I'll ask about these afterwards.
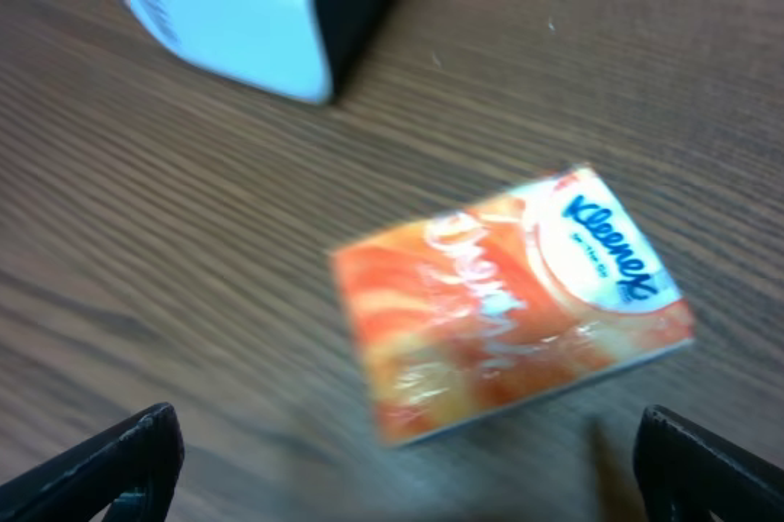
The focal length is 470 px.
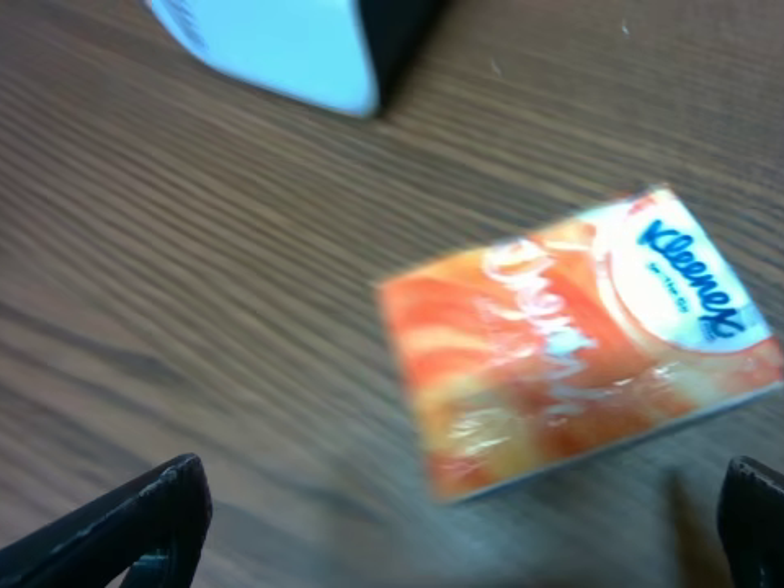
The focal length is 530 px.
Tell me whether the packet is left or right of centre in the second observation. right
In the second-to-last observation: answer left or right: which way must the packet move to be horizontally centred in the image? left
